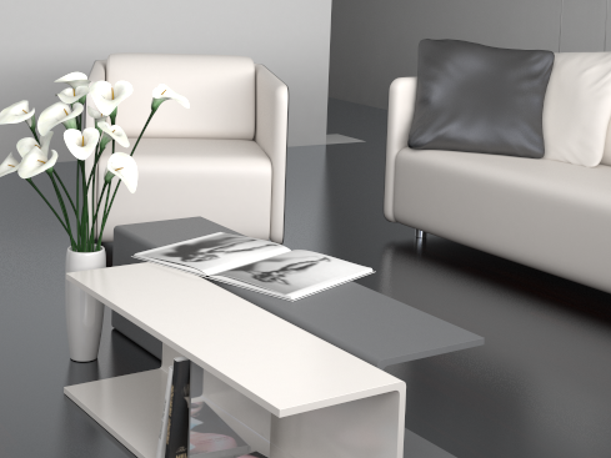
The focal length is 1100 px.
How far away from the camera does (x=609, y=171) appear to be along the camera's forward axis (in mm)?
4225

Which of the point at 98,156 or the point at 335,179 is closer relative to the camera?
the point at 98,156

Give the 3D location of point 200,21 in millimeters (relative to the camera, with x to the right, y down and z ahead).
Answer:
(-601, -1183, 6200)

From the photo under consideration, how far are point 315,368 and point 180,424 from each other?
36 centimetres

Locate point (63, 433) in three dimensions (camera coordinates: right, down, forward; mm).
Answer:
(-569, 474, 2657)

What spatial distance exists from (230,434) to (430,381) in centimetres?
80

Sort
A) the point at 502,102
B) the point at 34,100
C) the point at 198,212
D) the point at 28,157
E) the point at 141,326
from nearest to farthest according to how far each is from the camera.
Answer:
the point at 141,326
the point at 28,157
the point at 198,212
the point at 502,102
the point at 34,100

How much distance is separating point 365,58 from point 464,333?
6470mm

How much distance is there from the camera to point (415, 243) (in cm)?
454

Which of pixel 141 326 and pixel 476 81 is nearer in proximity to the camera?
pixel 141 326

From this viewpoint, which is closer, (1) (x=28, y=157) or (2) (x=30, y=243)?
(1) (x=28, y=157)

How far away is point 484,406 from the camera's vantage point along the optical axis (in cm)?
295

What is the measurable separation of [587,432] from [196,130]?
2.30 meters

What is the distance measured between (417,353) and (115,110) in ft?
3.41

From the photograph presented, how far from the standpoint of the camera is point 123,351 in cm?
320

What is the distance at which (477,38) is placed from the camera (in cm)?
765

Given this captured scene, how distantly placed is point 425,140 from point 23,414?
2.23m

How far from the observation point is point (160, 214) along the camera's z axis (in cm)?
409

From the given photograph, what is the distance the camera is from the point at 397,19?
330 inches

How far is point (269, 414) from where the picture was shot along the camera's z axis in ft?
8.29

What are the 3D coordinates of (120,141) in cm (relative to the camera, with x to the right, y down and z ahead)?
(-47, -22, 281)

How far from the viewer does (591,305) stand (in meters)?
3.84

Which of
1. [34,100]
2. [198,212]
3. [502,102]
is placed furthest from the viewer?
[34,100]
